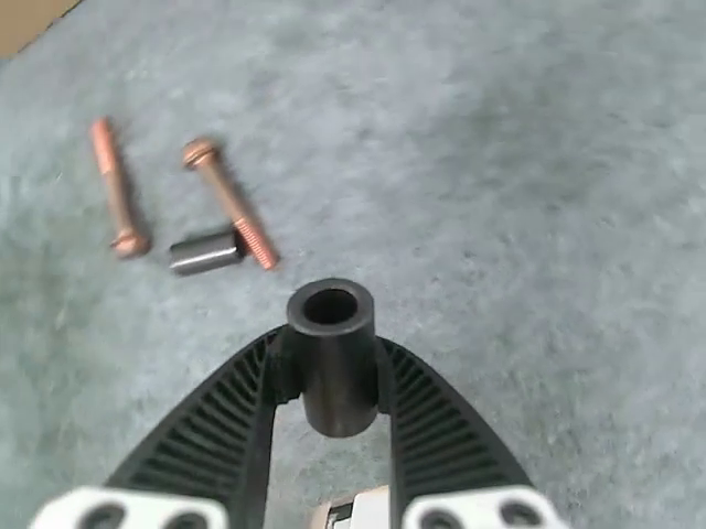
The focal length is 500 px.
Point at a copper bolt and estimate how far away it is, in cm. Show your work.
Position in the image: (200, 151)
Edges: (191, 141), (262, 266)
Apparent size = sqrt((262 - 191)^2 + (266 - 141)^2) = 144 px
Actual size ≈ 7.2 cm
Distance from the camera = focal length * actual size / apparent size = 500 * 7.2 / 144 = 25.0 cm
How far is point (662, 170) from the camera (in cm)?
24.9
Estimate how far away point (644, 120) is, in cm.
24.9
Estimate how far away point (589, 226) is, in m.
0.252
